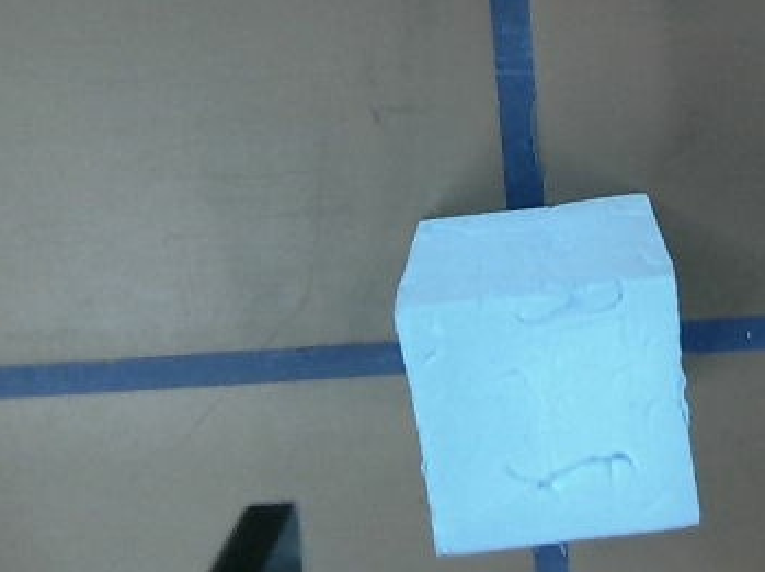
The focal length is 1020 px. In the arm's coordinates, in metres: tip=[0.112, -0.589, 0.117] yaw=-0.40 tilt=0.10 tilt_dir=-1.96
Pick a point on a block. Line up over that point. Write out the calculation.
Block: pixel (540, 312)
Where the gripper would land: (586, 374)
Offset right in the image ≈ -0.009 m
Offset up in the image ≈ 0.014 m
Image right, in the arm's axes = (cos(yaw), sin(yaw)) = (cos(-0.40), sin(-0.40)) = (0.921, -0.389)
Image up, in the arm's axes = (-sin(yaw), cos(yaw)) = (0.389, 0.921)
Move = offset right * image right + offset up * image up = -0.009 * (0.921, -0.389) + 0.014 * (0.389, 0.921) = (-0.003, 0.016) m
New position = tip + move = (0.112, -0.589) + (-0.003, 0.016) = (0.109, -0.573) m
Length of the move = sqrt((-0.003)^2 + 0.016^2) = 0.016 m
Lined up before the move (within 0.02 m)? 0.016 < 0.02, so yes
